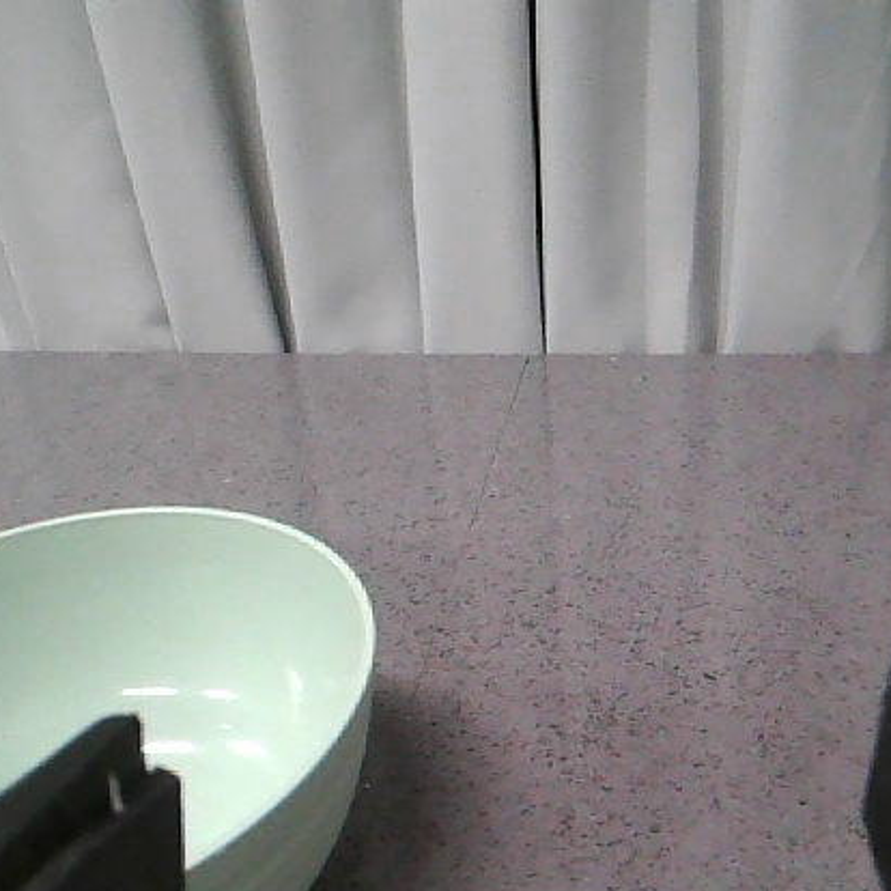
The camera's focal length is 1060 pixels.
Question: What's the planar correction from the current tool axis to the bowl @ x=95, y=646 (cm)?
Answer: left by 15.8; down by 12.8

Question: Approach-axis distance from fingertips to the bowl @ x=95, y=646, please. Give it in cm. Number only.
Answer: 26.3

